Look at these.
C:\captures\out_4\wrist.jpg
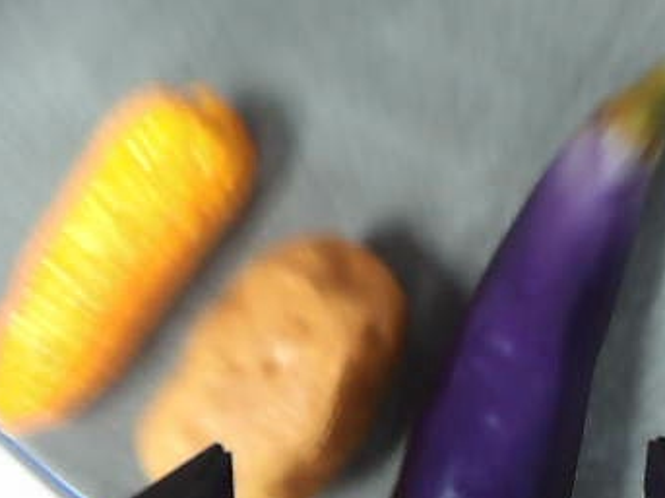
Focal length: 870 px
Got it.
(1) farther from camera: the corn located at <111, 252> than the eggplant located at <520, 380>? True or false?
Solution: True
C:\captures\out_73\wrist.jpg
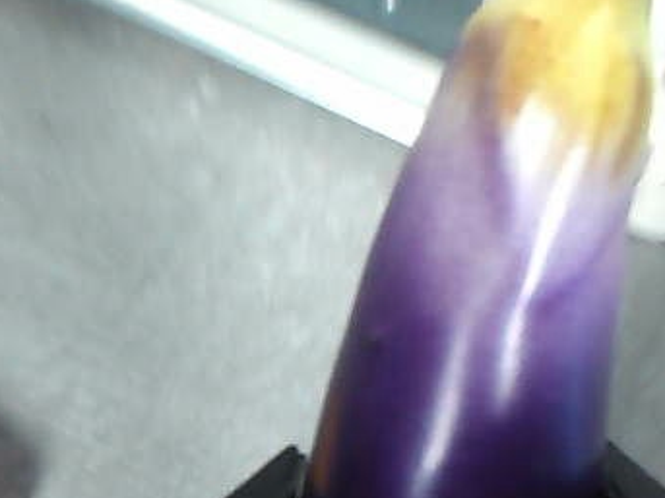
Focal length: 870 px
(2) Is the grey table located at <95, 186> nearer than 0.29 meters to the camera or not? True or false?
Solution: False
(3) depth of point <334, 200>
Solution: Approx. 0.375 meters
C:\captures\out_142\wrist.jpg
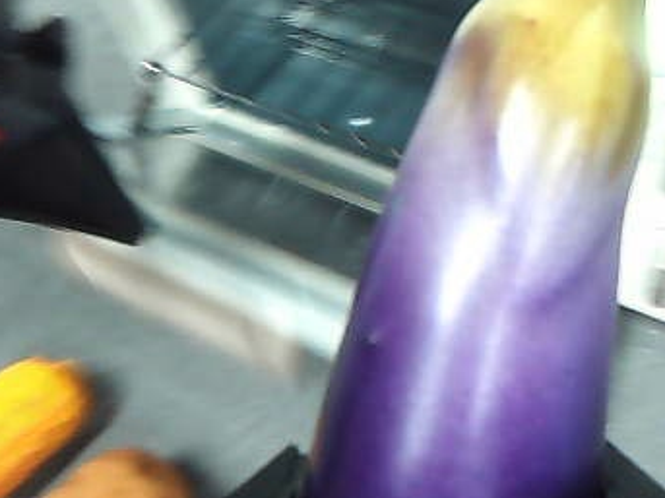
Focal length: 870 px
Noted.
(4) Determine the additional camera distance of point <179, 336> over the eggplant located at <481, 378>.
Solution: Approx. 0.409 meters
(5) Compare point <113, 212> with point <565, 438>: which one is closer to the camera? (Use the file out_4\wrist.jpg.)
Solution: Point <565, 438>
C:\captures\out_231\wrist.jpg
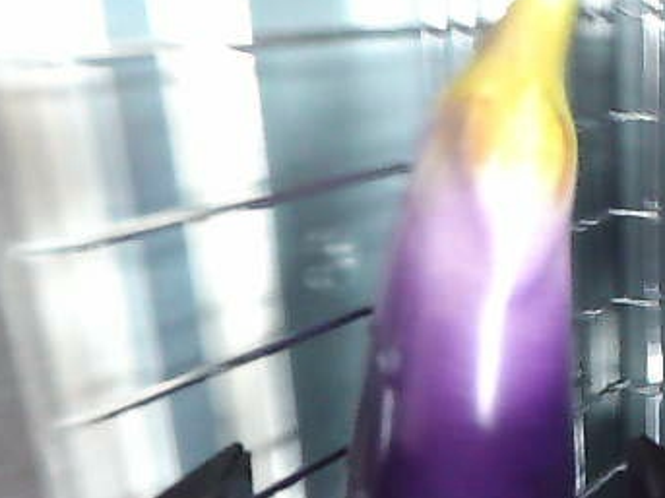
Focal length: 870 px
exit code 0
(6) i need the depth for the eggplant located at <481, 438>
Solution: Approx. 0.096 meters
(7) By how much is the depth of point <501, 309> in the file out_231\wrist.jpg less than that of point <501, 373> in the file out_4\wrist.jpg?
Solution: 0.131 meters
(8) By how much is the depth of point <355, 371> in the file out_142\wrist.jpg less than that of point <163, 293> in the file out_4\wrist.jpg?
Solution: 0.217 meters
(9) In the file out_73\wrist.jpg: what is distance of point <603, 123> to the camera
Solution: Approx. 0.089 meters
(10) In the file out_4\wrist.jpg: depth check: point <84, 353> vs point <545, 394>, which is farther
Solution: Point <84, 353>
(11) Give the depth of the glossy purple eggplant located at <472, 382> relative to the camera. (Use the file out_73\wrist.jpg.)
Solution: Approx. 0.086 meters
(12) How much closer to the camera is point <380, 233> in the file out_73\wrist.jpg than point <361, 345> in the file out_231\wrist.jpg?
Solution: 0.102 meters
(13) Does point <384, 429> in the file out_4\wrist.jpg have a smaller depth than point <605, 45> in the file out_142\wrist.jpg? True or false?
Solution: False
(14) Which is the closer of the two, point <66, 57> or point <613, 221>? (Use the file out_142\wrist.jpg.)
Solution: Point <613, 221>
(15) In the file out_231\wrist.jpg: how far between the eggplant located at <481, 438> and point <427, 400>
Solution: Approx. 0.007 meters
